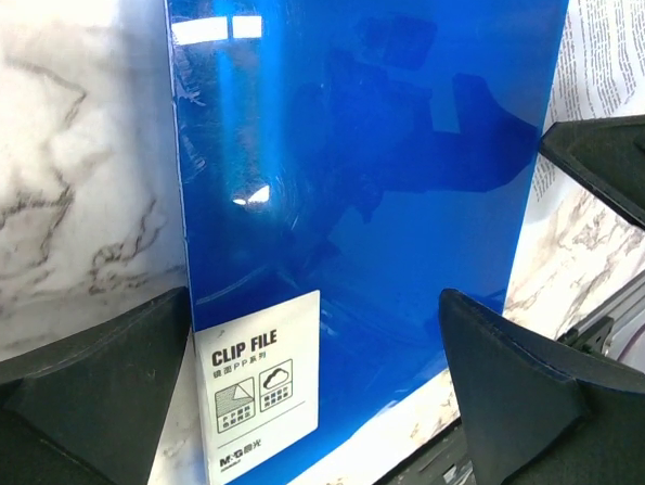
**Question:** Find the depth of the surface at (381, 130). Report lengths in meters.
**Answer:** Looks like 0.185 m.

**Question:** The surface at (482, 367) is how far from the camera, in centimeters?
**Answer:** Approximately 10.6 cm.

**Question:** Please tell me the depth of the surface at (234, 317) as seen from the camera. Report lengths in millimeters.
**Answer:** The depth is 165 mm.

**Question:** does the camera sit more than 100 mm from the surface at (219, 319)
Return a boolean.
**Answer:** True

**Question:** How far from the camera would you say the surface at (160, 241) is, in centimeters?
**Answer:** About 14.3 cm.

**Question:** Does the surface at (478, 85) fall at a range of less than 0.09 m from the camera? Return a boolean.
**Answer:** False

